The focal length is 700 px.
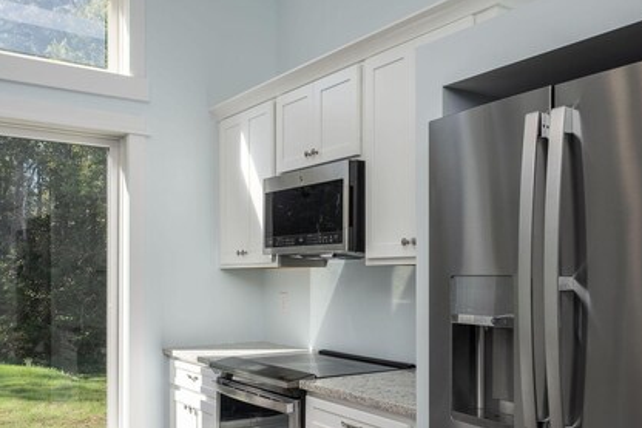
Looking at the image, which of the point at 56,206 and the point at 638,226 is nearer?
the point at 638,226

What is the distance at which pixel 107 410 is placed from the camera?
3902mm

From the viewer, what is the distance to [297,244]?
321cm

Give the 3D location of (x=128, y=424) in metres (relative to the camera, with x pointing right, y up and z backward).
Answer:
(-1.05, -1.15, -3.85)

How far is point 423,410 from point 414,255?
796mm

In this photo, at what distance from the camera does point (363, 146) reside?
289 cm

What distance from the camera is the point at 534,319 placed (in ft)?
4.83

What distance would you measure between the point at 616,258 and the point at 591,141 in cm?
25

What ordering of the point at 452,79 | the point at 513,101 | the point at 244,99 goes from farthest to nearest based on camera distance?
the point at 244,99
the point at 452,79
the point at 513,101

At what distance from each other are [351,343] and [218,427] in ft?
2.56

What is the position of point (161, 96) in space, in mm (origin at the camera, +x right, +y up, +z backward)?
(-903, 663, -4067)

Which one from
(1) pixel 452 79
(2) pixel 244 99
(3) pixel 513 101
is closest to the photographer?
(3) pixel 513 101

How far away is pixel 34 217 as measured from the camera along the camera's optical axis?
149 inches

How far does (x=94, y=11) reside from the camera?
401cm

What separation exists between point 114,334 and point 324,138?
1.75m

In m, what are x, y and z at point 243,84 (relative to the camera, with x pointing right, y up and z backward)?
(-0.47, 0.79, -4.34)

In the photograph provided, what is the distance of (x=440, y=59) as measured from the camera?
6.48 feet

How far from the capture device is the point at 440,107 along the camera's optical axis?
6.47ft

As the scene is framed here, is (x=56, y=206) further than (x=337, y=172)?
Yes

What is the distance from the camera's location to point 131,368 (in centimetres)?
385

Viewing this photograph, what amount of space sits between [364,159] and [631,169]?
161 centimetres

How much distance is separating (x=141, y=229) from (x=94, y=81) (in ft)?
2.71
